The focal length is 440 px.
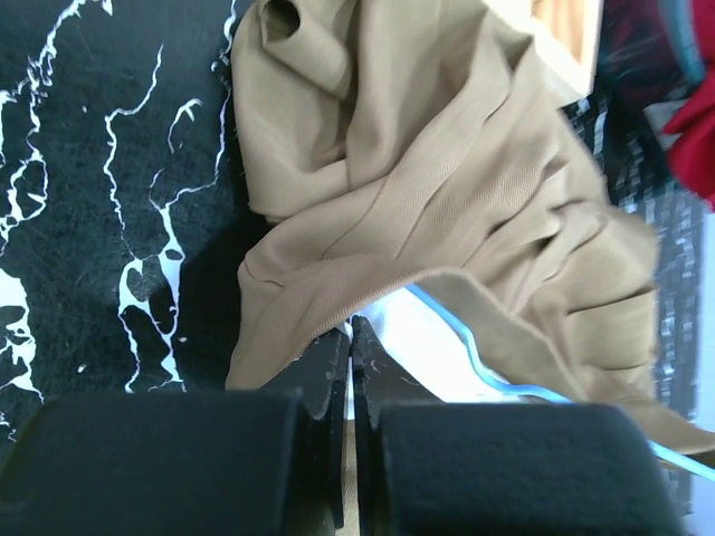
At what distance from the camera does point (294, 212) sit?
7.96 inches

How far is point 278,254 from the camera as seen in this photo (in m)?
0.184

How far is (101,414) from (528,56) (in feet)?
0.936

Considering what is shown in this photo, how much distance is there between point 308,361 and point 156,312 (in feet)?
0.371

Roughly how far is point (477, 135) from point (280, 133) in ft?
0.338

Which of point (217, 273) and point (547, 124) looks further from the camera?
point (547, 124)

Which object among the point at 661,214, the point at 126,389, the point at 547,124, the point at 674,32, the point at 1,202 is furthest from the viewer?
the point at 661,214

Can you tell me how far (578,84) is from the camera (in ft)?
1.005

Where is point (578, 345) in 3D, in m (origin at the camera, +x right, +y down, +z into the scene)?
(0.163, 0.055, 0.322)

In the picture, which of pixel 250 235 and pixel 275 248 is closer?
pixel 275 248

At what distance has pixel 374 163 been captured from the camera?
0.208 metres

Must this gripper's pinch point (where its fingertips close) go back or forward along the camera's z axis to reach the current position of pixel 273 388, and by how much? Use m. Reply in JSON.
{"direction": "back", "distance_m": 0.065}

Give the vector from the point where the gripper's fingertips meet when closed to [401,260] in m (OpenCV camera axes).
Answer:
(0.017, -0.023, 0.005)

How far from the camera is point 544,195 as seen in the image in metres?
0.247

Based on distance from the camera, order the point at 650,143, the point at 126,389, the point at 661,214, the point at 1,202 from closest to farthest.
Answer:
the point at 1,202
the point at 126,389
the point at 650,143
the point at 661,214

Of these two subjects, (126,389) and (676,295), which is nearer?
(126,389)

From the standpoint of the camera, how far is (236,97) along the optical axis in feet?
0.651

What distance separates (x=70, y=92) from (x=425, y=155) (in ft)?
0.495

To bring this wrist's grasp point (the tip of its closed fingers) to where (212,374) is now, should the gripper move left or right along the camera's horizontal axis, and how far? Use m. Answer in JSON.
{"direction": "left", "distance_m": 0.065}

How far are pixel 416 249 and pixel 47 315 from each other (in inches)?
6.28

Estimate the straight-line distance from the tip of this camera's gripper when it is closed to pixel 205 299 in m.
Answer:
0.084

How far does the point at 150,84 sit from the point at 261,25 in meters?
0.055

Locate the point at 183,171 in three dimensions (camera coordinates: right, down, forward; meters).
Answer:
(-0.078, -0.045, 0.193)

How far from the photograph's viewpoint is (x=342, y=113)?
24.2cm

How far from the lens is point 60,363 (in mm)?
165

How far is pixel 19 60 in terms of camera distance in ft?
0.520

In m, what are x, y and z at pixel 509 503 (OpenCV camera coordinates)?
(0.010, 0.016, 0.029)
